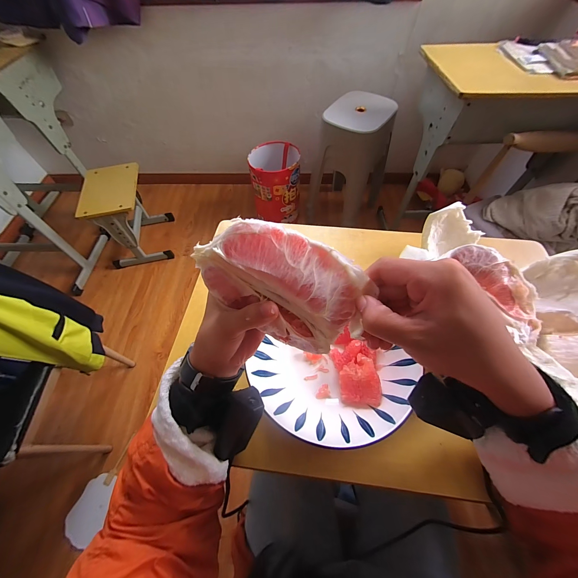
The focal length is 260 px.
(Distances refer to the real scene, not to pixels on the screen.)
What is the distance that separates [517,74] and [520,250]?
2.510ft

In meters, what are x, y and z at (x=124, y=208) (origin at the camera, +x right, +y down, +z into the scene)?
(-0.717, -0.352, 1.129)

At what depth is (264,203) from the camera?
1363 millimetres

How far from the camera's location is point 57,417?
3.482 ft

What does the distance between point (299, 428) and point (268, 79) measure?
1.56m

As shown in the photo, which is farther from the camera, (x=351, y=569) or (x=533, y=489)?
(x=351, y=569)

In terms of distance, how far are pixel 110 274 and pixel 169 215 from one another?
0.48 meters

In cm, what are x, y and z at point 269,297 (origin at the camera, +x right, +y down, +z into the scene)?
(-1.6, 0.7, 20.4)

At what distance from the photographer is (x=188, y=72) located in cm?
125.6

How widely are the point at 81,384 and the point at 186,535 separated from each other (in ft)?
3.87

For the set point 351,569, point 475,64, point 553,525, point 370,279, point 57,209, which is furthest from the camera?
point 57,209

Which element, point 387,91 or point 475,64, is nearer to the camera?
point 475,64

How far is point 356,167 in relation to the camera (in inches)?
43.97

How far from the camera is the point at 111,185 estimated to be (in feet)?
3.90

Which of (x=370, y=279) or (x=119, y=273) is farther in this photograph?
(x=119, y=273)

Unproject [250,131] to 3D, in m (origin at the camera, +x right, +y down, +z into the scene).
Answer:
(-0.221, -0.907, 1.497)

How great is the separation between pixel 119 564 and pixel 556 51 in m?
1.51

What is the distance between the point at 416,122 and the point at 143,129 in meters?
1.46

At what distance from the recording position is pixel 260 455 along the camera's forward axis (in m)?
0.30

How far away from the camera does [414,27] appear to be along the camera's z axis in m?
1.09

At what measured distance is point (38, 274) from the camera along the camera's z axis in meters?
1.39

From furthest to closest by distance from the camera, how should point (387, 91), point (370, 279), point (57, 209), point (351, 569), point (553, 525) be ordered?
point (57, 209) > point (387, 91) > point (351, 569) > point (553, 525) > point (370, 279)

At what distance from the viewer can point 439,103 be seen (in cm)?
90.4
